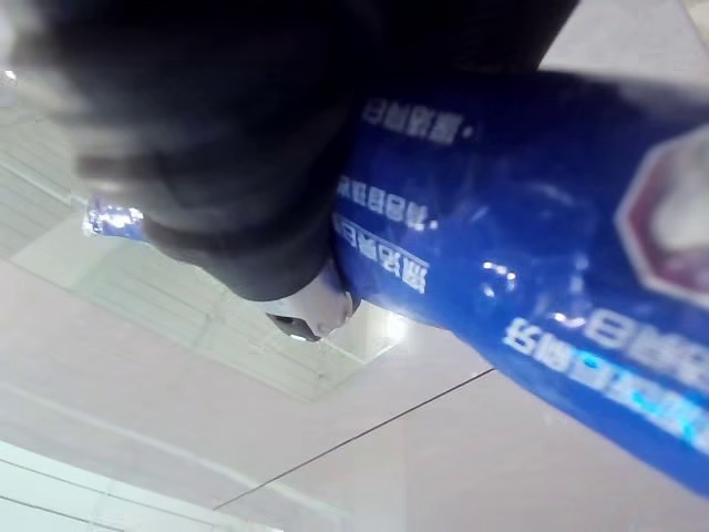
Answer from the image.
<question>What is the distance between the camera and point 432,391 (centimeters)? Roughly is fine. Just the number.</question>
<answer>50</answer>
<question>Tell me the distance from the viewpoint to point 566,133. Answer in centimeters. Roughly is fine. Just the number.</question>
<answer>5</answer>
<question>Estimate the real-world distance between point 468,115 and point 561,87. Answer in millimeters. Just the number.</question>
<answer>15</answer>
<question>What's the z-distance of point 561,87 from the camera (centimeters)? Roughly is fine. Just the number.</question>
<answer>6</answer>
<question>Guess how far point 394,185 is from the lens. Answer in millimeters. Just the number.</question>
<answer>70</answer>
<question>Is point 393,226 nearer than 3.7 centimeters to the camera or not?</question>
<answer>no</answer>
